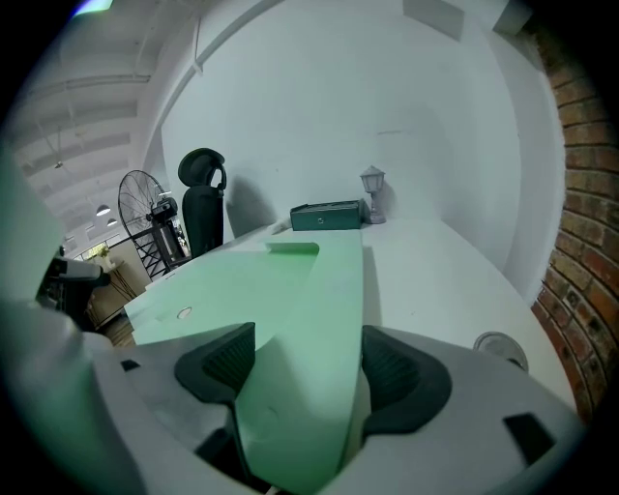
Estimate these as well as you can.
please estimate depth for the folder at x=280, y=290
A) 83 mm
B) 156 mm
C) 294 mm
B) 156 mm
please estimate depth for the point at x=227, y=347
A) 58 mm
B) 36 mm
A) 58 mm
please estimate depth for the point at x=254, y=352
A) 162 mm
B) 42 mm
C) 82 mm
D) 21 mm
C) 82 mm
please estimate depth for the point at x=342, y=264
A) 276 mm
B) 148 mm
B) 148 mm
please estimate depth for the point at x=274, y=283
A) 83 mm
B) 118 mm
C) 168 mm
C) 168 mm
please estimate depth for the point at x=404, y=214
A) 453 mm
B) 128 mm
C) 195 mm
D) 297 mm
A) 453 mm
